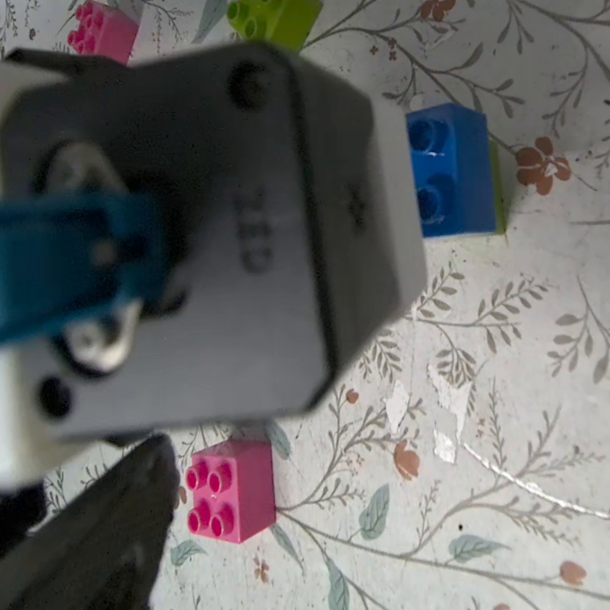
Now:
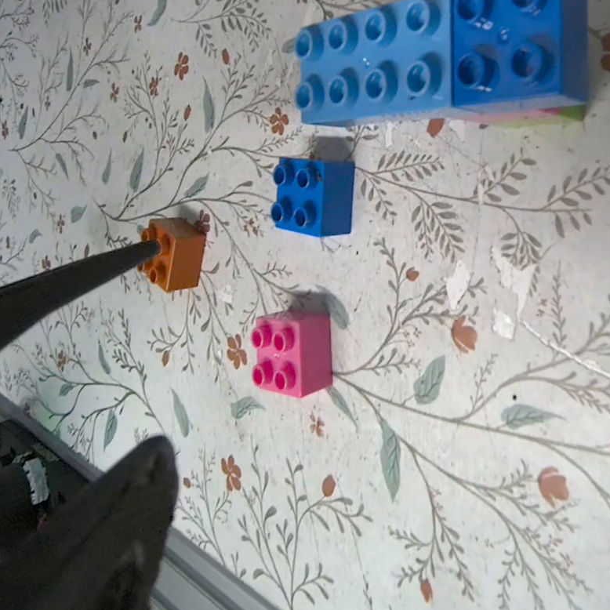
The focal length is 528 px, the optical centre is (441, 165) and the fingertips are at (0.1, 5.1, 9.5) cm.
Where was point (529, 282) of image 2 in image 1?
[466, 401]
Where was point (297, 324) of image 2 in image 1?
[235, 459]
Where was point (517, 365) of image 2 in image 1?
[461, 492]
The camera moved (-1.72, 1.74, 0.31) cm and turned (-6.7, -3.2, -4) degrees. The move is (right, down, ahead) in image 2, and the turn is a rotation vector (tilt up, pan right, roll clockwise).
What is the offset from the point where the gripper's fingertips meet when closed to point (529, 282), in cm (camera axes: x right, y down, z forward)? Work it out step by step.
Same point in image 1: (466, 401)
Lens distortion: small, but non-square pixels can throw off triangulation
Depth: about 19.3 cm
Right of the camera: about 3.2 cm
Down from the camera: about 4.0 cm
From the fingertips = (right, down, depth) - fingertips = (3.2, 4.0, 19.3) - (0.1, 5.1, 9.5) = (3.1, -1.1, 9.8) cm
Between the fingers? no
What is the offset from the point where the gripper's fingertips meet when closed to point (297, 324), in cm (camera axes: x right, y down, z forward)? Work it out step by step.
Same point in image 1: (235, 459)
Lens distortion: small, but non-square pixels can throw off triangulation
Depth: about 23.8 cm
Right of the camera: about -6.5 cm
Down from the camera: about 6.7 cm
From the fingertips = (right, down, depth) - fingertips = (-6.5, 6.7, 23.8) - (0.1, 5.1, 9.5) = (-6.6, 1.6, 14.3) cm
Between the fingers? no
